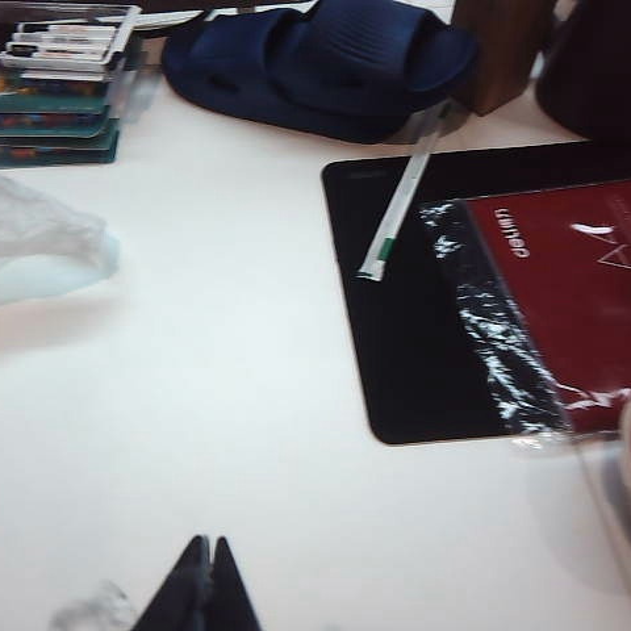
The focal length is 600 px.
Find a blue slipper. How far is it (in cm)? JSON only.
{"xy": [345, 69], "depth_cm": 53.9}
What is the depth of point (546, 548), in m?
0.373
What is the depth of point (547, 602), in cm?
35.5
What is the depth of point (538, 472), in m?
0.400
